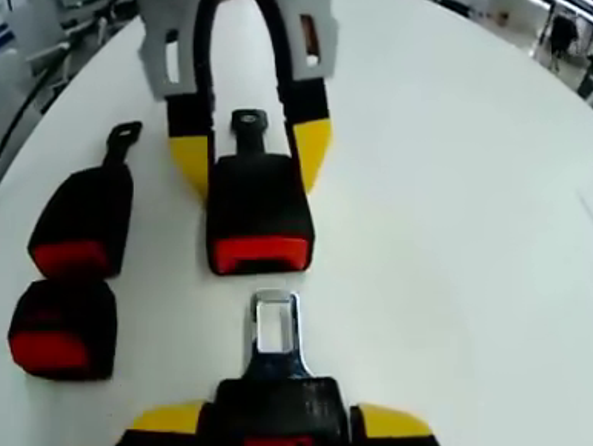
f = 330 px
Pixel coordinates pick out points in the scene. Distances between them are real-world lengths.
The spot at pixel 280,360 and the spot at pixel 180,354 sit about 47 millimeters from each other.
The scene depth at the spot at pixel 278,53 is 150 millimeters.
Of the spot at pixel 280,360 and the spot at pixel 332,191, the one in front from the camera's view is the spot at pixel 280,360.
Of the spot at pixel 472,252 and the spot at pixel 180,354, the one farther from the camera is the spot at pixel 472,252.
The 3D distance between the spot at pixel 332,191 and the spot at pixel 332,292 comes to 74 millimeters.
